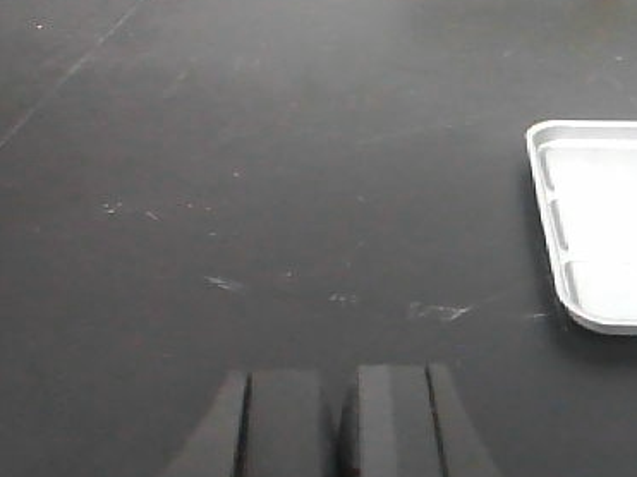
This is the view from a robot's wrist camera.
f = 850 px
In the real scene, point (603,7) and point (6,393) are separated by 17.5in, point to point.
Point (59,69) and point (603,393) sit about 14.2in from each other.
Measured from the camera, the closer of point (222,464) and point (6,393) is point (222,464).
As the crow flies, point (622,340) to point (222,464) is 9.5in.
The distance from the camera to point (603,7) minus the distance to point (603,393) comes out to 10.8in.
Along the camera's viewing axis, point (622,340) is 11.8in out.
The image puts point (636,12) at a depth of 21.4in.
